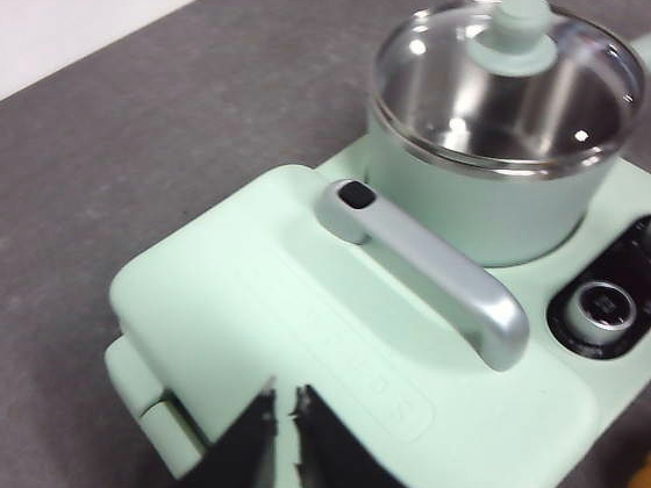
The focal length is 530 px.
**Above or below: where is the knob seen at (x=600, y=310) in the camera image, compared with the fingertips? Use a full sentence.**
The knob seen at (x=600, y=310) appears above the fingertips in the camera image.

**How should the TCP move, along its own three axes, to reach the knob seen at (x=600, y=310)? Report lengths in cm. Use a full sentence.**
It's 17.7 cm to the right, 5.3 cm down and 17.2 cm forward.

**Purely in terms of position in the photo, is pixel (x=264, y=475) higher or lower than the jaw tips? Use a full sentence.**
Pixel (x=264, y=475) is lower in the photo.

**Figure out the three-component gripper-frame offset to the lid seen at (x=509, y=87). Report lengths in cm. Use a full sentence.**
Shift 12.6 cm to the right, 6.6 cm up and 21.7 cm forward.

